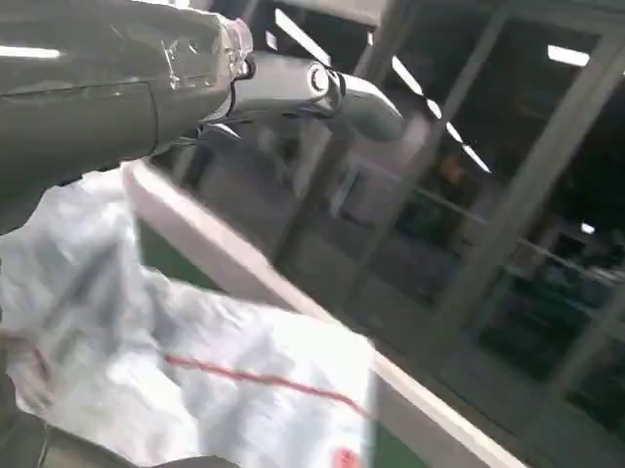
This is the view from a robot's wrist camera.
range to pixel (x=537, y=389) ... 2.21 metres
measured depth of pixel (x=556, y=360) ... 2.18 metres
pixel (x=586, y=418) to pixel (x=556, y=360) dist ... 0.29 metres
